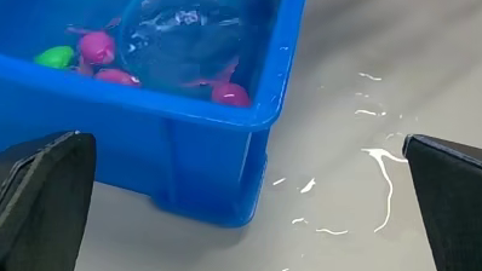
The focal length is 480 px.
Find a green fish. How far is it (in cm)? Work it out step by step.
Location: (59, 56)
Edge pixels: (35, 57), (73, 57)
Size in the image = 73 - 35 = 38 px
Physical size: about 2.1 cm
Distance = focal length * physical size / size in the image = 480 * 2.1 / 38 = 26.5 cm
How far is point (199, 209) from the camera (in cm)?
22.1
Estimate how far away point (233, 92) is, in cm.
25.9
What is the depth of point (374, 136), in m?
0.263
